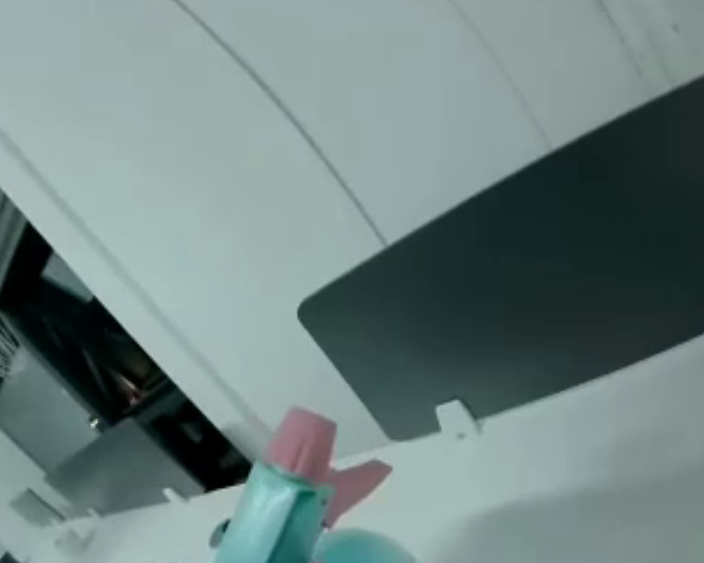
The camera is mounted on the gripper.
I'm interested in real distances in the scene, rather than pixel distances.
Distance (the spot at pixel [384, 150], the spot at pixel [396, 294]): 11.2in
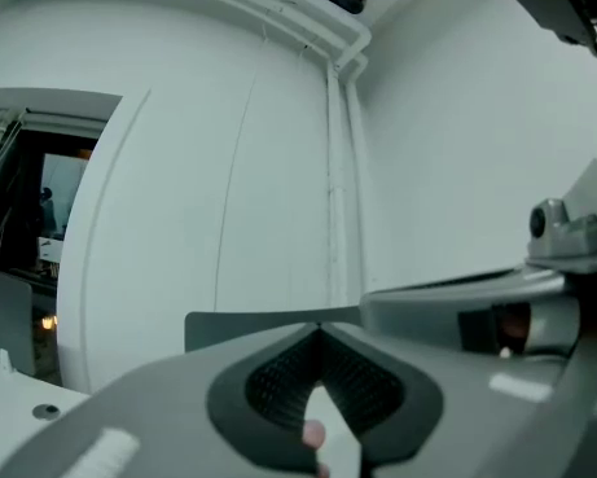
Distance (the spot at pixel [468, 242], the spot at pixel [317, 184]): 30.2in
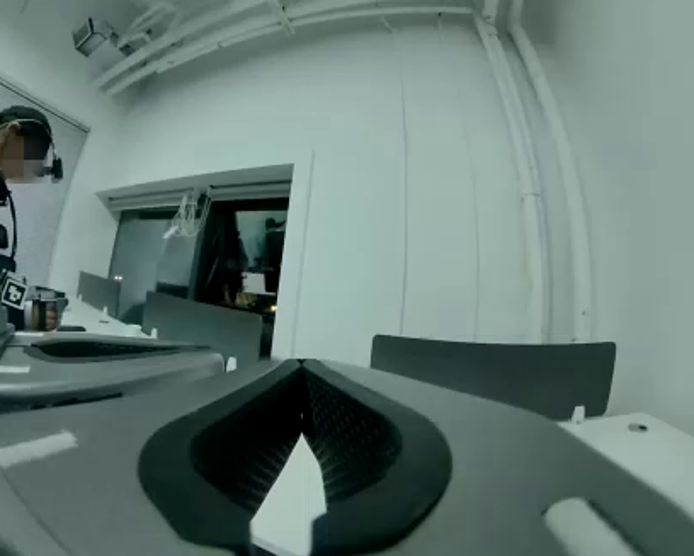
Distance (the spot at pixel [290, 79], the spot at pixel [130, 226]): 80.6in
